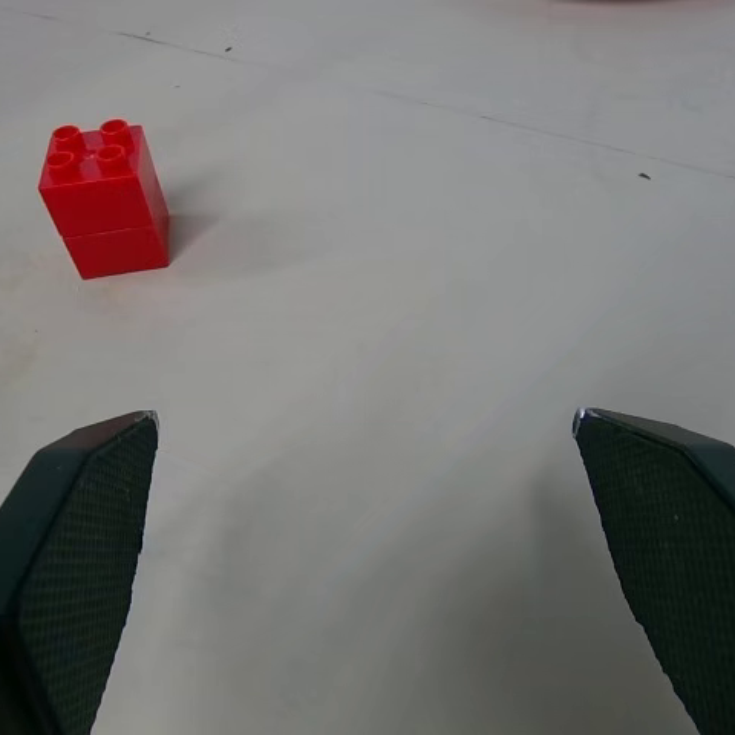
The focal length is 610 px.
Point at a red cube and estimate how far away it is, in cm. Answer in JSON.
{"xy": [104, 198], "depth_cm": 17.9}
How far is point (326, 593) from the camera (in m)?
0.123
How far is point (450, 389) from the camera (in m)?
0.153
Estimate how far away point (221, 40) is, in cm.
30.8
